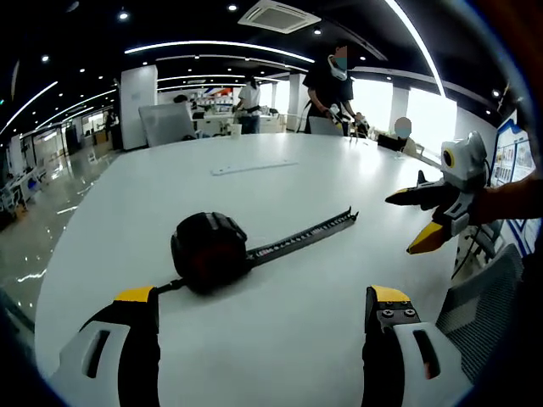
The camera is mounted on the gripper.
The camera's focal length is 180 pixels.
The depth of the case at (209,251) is 0.165m.
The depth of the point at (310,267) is 0.244m.
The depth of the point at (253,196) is 0.409m.
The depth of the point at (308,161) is 0.679m.
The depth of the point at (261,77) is 5.485m.
